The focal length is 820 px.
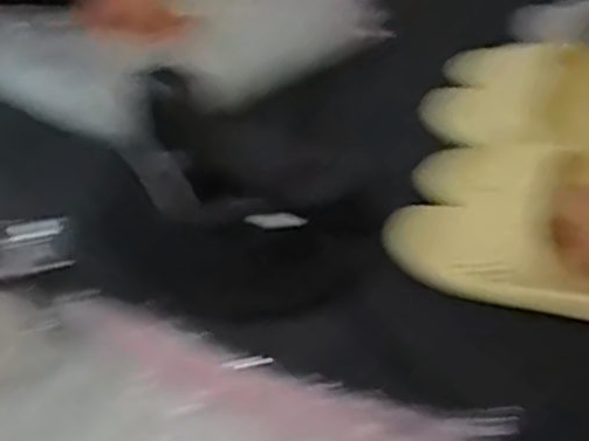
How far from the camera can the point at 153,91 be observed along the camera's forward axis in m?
0.72

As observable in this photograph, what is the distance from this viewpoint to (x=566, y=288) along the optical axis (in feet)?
1.97

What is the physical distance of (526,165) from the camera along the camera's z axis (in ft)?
2.33

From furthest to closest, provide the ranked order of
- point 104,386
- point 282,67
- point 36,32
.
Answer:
1. point 282,67
2. point 36,32
3. point 104,386

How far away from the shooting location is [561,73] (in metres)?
0.84

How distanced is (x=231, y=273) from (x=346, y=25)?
519mm

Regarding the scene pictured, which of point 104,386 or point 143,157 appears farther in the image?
point 143,157

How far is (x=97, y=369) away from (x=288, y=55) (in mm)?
658

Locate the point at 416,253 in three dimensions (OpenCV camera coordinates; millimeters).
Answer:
(101, 27, 669)

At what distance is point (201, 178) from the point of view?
732 millimetres

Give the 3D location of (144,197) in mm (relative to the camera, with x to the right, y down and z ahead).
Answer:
(-122, -18, 704)

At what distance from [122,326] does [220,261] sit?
0.13 m

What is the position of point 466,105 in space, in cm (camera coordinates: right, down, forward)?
(18.8, -12.5, 88.9)

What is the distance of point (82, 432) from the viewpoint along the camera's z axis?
49.9cm

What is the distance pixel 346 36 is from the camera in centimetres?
107.7

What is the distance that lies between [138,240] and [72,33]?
40.4 centimetres

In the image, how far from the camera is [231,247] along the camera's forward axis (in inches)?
26.15

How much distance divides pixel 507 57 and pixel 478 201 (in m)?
0.25

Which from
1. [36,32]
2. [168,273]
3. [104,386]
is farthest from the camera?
[36,32]

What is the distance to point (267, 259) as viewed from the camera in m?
0.65

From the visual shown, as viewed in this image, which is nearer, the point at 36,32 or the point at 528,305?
the point at 528,305

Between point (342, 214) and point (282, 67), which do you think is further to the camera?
point (282, 67)

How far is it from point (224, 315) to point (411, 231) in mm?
173
